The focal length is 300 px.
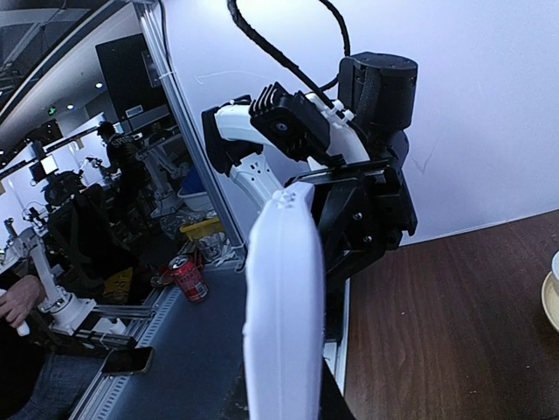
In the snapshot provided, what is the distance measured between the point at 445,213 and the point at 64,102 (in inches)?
212.80

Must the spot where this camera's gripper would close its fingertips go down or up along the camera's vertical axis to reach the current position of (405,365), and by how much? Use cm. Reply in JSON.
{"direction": "down", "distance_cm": 19.0}

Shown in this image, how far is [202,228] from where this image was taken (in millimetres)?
944

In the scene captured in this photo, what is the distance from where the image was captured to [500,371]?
0.306 metres

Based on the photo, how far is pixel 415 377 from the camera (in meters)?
0.365

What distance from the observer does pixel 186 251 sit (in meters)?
0.953

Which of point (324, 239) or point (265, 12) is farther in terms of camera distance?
point (265, 12)

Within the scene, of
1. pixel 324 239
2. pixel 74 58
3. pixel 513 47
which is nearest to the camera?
pixel 324 239

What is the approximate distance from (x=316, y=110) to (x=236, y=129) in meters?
0.265

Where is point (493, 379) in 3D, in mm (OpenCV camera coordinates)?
(302, 246, 302)

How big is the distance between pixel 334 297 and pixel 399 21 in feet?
1.860

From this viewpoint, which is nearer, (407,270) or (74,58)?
(407,270)

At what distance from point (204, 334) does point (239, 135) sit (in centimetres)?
43.0

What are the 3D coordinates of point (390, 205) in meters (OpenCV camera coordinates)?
(0.076, -0.002, 0.202)

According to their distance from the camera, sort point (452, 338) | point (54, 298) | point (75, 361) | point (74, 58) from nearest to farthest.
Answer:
point (452, 338), point (75, 361), point (54, 298), point (74, 58)

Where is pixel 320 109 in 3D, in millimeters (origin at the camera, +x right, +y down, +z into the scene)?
(25, -66, 192)

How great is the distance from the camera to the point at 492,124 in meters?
0.529

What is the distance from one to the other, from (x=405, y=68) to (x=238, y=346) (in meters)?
0.539

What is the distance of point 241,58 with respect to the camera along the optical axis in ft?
1.874

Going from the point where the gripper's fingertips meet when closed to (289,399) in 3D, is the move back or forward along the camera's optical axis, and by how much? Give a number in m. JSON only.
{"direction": "back", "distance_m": 0.040}

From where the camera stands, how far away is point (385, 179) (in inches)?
7.84

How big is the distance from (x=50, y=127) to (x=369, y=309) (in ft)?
17.445

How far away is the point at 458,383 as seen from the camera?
1.063 ft

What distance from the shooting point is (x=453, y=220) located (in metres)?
0.646

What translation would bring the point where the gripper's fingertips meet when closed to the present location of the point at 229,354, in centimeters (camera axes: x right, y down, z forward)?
(-10.7, 23.1, 43.0)

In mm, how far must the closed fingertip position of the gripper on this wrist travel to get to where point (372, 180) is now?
146

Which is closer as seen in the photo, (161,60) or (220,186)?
(161,60)
